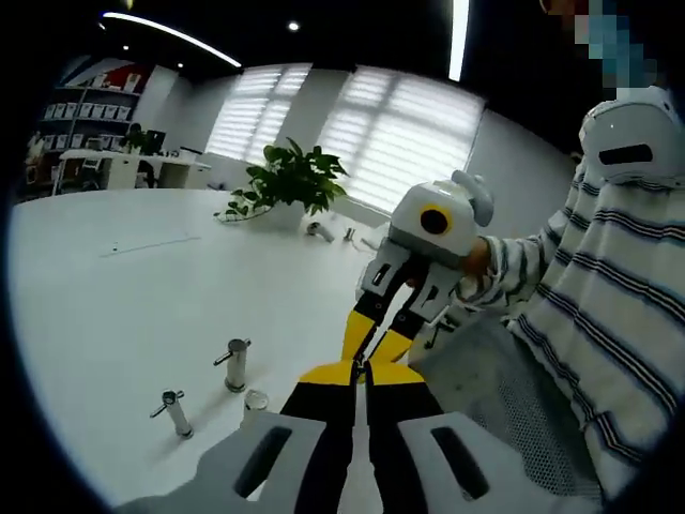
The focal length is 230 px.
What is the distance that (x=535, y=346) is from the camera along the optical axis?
18.9 cm

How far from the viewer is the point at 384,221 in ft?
7.769

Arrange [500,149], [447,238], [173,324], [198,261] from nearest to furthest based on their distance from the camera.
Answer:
[447,238], [173,324], [198,261], [500,149]

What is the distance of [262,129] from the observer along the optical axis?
271.0 cm

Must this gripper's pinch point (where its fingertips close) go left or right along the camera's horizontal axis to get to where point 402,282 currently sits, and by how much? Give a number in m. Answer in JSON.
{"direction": "right", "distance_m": 0.039}

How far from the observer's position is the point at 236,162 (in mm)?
2838

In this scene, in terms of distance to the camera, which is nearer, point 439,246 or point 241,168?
point 439,246

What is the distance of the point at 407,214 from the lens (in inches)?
7.26

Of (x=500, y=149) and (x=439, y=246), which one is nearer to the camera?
(x=439, y=246)

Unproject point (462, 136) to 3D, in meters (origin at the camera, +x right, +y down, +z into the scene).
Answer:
(1.171, -1.382, 2.039)

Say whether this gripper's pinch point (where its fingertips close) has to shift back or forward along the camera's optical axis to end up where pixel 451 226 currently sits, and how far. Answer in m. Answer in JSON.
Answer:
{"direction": "forward", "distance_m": 0.050}

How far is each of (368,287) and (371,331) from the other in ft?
0.126

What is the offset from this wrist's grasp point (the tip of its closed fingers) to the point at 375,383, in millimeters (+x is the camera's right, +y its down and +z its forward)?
(4, -8, -31)

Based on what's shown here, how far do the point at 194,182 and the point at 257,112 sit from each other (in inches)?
56.07

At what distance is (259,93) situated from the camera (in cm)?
264.0

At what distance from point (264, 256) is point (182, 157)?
11.483ft

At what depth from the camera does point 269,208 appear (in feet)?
2.544

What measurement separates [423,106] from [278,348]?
2758 mm

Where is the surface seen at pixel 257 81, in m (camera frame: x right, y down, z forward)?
(-1.665, -2.995, 2.621)

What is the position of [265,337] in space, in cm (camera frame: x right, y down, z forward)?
(-13.2, 11.0, 29.6)

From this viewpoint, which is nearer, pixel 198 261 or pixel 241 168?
pixel 198 261

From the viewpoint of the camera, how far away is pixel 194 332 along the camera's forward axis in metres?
0.234

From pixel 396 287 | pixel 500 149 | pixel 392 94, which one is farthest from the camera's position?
pixel 392 94

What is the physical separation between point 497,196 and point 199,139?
4810 millimetres

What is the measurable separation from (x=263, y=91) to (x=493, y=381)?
13.347 ft

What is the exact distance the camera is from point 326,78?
2292 millimetres

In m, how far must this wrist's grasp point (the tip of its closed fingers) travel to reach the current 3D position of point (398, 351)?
0.042
